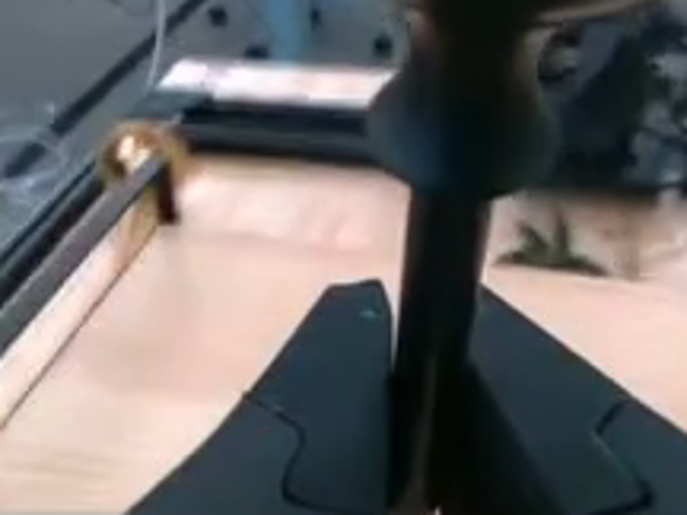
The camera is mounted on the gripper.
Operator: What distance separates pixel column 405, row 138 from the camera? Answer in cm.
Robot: 8
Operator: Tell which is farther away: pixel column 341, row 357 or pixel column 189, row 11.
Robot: pixel column 189, row 11
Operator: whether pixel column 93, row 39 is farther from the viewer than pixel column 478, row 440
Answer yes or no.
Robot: yes
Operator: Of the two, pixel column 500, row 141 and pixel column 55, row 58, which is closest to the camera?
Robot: pixel column 500, row 141
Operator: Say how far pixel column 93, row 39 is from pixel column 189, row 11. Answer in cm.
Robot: 34
